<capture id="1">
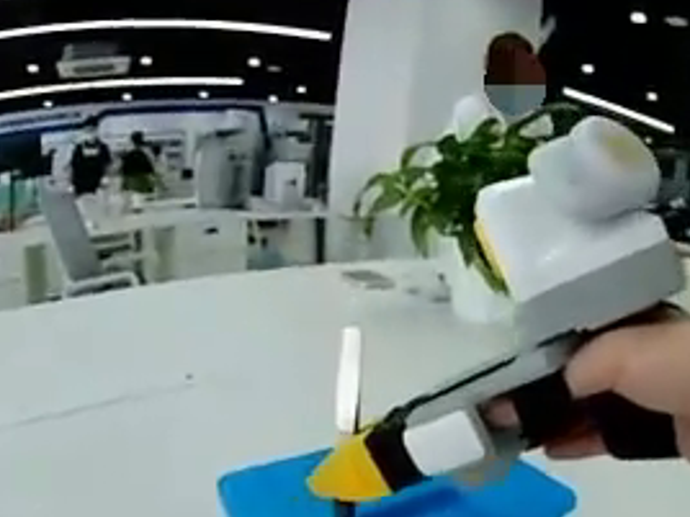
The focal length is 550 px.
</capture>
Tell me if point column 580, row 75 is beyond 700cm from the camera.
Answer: No.
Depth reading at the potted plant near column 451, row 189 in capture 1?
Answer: 74cm.
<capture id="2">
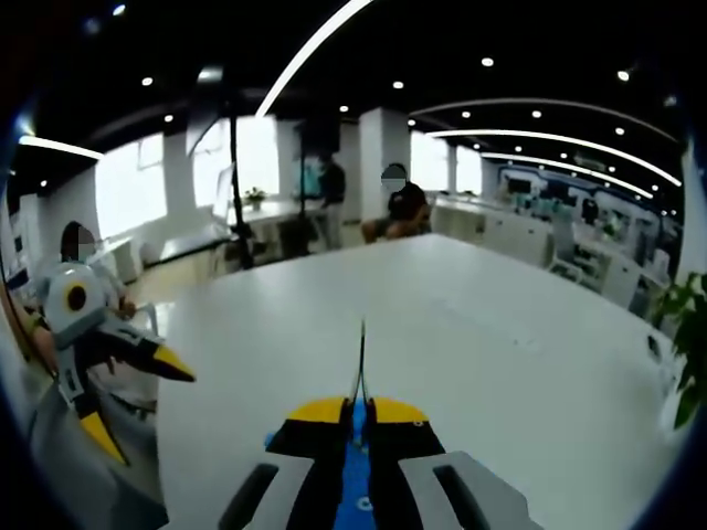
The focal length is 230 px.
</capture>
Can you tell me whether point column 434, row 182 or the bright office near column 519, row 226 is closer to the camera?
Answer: The bright office near column 519, row 226.
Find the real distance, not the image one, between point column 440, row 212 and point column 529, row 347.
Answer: 338cm.
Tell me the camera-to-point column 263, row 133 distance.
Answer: 330cm.
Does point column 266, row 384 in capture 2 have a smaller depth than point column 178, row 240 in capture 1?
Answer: Yes.
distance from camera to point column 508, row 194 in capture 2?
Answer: 421cm.
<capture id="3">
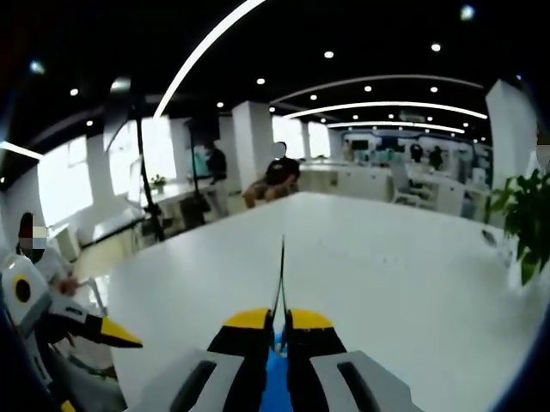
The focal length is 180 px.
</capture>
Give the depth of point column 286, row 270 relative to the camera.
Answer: 42cm.
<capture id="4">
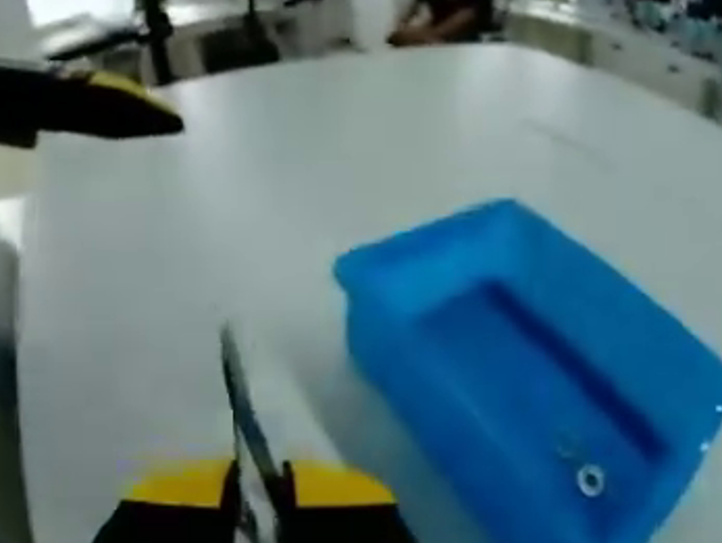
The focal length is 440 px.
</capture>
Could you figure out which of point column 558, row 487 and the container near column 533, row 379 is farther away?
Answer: The container near column 533, row 379.
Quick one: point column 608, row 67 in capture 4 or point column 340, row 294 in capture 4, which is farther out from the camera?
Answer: Point column 608, row 67 in capture 4.
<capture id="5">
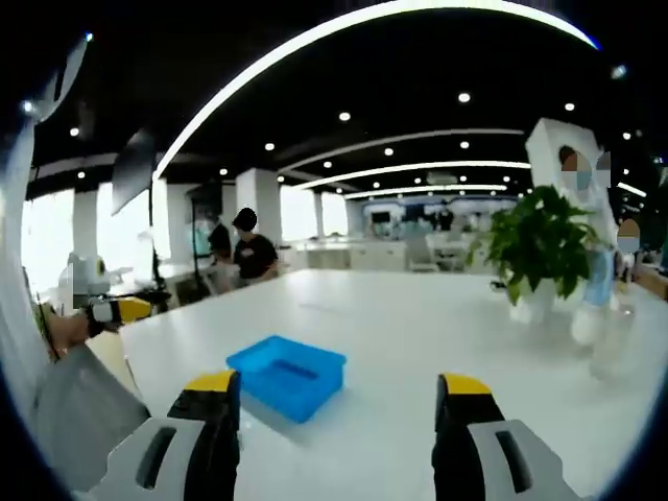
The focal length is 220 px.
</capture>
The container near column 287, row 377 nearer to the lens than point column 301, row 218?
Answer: Yes.
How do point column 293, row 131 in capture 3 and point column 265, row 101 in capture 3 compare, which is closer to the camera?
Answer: Point column 265, row 101 in capture 3.
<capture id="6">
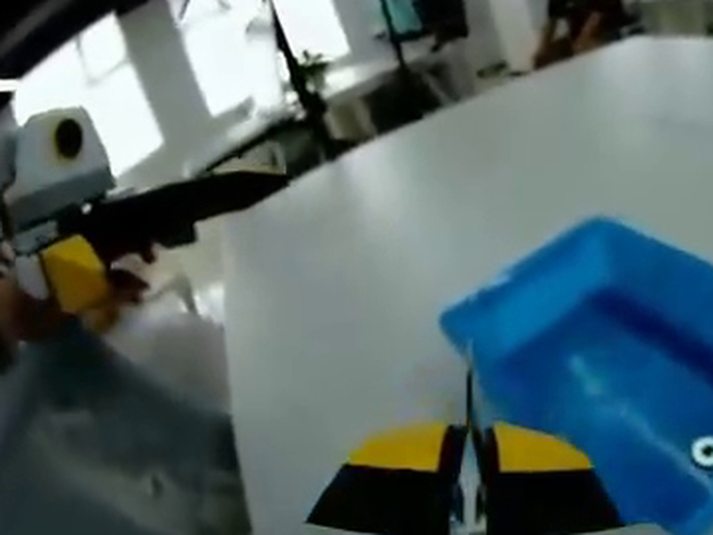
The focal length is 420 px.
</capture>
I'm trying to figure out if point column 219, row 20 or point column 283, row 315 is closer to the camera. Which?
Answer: Point column 283, row 315.
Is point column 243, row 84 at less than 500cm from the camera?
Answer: Yes.
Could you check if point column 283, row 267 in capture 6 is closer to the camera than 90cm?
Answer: Yes.
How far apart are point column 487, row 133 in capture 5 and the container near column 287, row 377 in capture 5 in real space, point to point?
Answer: 403cm.
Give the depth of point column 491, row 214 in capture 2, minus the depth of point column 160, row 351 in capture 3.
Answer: 212cm.
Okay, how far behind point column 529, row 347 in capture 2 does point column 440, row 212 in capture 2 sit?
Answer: 300cm.
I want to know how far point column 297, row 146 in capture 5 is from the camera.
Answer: 346cm.
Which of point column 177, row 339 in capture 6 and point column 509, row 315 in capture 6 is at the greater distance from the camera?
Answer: Point column 177, row 339 in capture 6.
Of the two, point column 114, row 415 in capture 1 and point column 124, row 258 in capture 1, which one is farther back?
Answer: Point column 124, row 258 in capture 1.
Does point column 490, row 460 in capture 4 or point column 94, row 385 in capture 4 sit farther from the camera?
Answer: Point column 94, row 385 in capture 4.
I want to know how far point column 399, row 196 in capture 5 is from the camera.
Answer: 478cm.
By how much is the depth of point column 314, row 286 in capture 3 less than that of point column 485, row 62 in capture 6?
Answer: 382cm.
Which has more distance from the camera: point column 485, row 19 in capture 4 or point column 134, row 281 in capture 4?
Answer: Point column 485, row 19 in capture 4.
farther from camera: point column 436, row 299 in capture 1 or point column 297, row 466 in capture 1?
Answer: Point column 436, row 299 in capture 1.
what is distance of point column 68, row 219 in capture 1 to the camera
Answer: 202cm.
